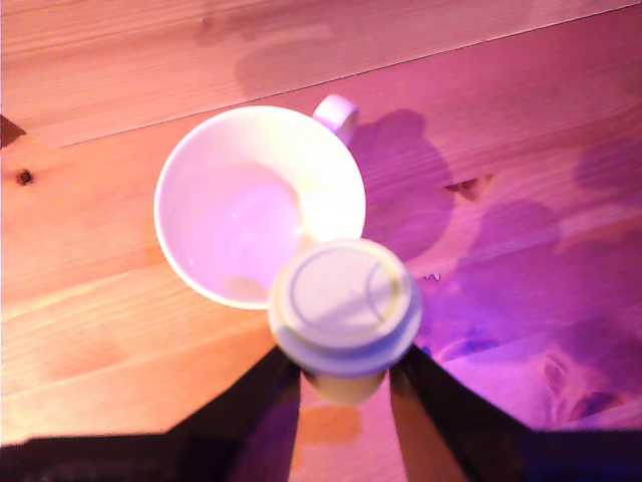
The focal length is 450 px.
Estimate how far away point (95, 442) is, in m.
0.055
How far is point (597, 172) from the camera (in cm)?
26.3
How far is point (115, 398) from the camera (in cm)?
23.1
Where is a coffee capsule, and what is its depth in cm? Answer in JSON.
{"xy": [343, 305], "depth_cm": 9.3}
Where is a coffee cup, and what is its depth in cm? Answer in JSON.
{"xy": [241, 217], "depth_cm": 24.4}
